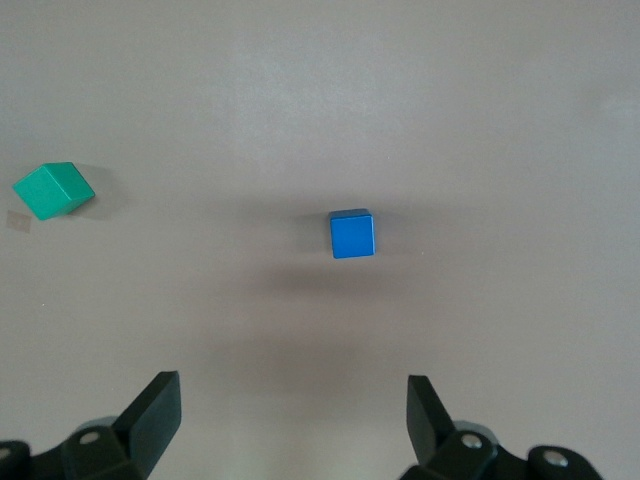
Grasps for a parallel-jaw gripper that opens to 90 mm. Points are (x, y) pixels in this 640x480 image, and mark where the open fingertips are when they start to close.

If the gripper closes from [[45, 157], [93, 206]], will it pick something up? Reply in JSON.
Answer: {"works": true}

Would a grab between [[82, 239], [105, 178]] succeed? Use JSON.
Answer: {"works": false, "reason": "slips"}

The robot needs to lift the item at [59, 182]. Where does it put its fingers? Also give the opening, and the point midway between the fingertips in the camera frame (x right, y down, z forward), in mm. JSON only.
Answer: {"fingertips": [[38, 161], [82, 216]], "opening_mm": 79, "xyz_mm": [-319, -64, 468]}

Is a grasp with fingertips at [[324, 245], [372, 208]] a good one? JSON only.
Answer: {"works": true}

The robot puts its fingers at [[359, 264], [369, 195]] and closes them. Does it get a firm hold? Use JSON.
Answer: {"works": true}

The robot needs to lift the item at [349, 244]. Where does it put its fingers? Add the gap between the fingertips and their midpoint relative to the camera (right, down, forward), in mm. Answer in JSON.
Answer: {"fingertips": [[322, 234], [379, 228]], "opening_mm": 71, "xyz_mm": [35, -13, 485]}

